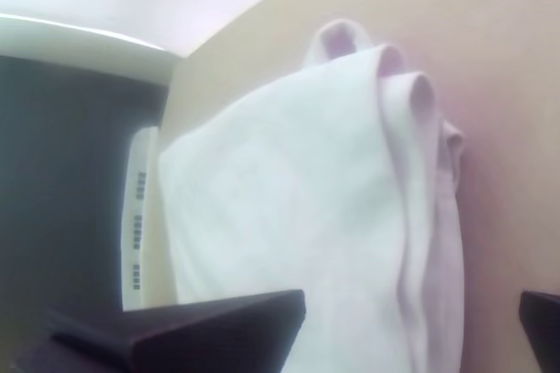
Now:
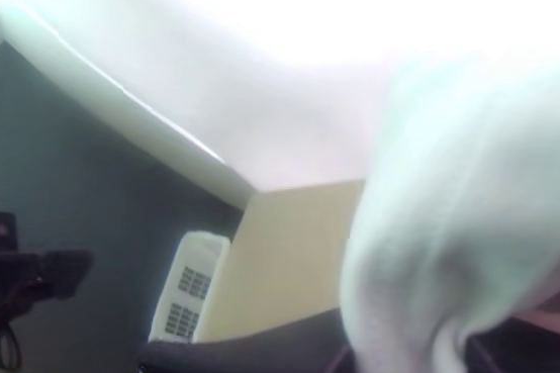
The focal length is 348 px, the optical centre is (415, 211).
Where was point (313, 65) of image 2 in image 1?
out of view
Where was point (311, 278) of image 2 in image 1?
hidden
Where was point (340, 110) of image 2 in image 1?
out of view
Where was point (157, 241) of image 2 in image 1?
[122, 155]
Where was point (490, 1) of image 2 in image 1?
out of view
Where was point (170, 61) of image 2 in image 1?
out of view
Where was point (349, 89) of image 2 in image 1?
out of view
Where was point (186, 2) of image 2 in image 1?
out of view
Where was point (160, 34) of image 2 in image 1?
out of view
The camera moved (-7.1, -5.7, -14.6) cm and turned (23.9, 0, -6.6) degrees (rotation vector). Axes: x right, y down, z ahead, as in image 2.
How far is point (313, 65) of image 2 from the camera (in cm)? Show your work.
In image 1: out of view, so can't triangulate
Estimated depth: about 48.3 cm
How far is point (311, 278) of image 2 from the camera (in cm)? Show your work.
In image 1: hidden, so can't triangulate
Estimated depth: about 47.5 cm
